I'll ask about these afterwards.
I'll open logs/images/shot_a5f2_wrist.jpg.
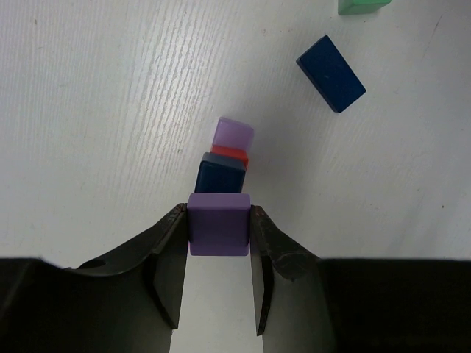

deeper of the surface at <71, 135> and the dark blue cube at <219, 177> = surface at <71, 135>
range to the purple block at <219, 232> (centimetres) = 14.0
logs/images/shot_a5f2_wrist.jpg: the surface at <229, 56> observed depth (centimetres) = 25.1
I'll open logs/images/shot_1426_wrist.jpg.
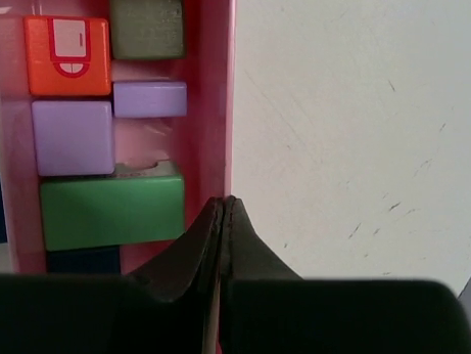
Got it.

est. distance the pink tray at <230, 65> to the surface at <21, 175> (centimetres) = 7.7
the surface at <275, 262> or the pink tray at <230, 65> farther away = pink tray at <230, 65>
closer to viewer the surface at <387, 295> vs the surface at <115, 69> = surface at <387, 295>
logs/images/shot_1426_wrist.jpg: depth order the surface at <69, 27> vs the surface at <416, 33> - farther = surface at <416, 33>
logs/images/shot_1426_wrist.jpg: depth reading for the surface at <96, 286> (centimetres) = 3.4
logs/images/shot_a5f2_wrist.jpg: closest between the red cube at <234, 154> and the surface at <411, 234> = red cube at <234, 154>
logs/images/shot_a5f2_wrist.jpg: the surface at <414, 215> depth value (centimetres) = 29.8
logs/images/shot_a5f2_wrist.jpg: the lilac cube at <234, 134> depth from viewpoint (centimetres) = 24.0
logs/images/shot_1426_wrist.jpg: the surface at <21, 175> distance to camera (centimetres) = 13.1
